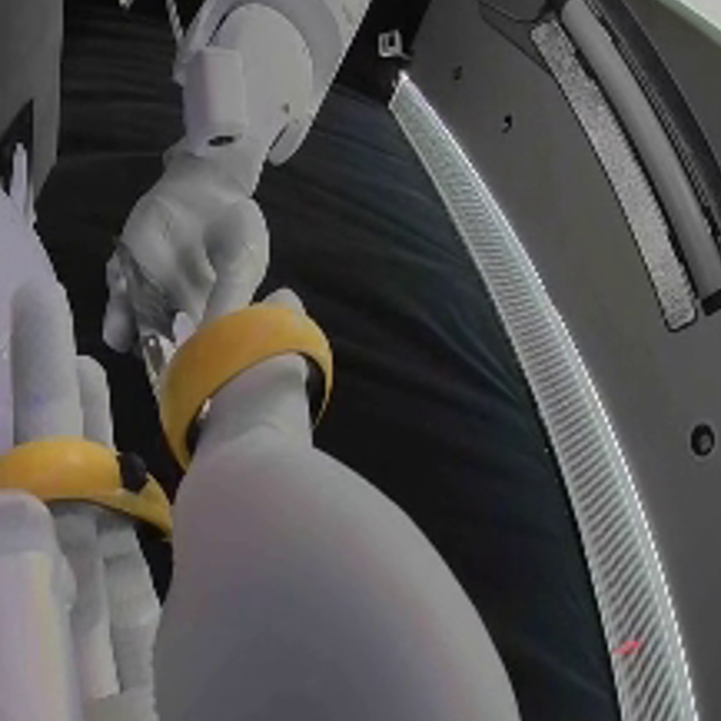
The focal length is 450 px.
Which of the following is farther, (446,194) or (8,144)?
(446,194)

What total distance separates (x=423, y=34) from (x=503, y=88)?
2.903 ft

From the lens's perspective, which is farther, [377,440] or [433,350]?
[433,350]

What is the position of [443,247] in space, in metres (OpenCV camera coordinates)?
(0.372, -0.394, 2.012)

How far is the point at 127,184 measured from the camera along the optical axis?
1.22 metres

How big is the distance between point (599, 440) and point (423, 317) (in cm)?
67.8

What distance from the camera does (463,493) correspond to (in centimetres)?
122.6

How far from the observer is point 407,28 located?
2732mm

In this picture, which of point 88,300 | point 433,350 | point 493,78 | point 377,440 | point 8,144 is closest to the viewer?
point 8,144

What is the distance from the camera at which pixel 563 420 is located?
1581 mm

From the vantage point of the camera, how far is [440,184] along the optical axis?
2.35 metres

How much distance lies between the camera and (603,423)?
1453 mm

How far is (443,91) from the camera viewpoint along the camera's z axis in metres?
2.48

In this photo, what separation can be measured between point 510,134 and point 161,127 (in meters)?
1.49

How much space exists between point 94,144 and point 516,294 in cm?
162.3

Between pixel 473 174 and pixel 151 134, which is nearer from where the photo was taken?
pixel 151 134

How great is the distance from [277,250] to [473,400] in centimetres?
72.6

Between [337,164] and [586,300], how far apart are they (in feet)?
3.58

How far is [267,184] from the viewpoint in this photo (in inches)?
62.28

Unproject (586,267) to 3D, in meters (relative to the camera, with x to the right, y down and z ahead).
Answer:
(0.832, -0.288, 1.614)

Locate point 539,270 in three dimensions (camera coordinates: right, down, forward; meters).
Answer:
(0.716, -0.294, 1.786)

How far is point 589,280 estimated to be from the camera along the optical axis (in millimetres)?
1595

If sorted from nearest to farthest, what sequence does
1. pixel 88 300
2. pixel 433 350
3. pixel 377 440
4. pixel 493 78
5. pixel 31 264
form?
pixel 31 264, pixel 88 300, pixel 377 440, pixel 433 350, pixel 493 78
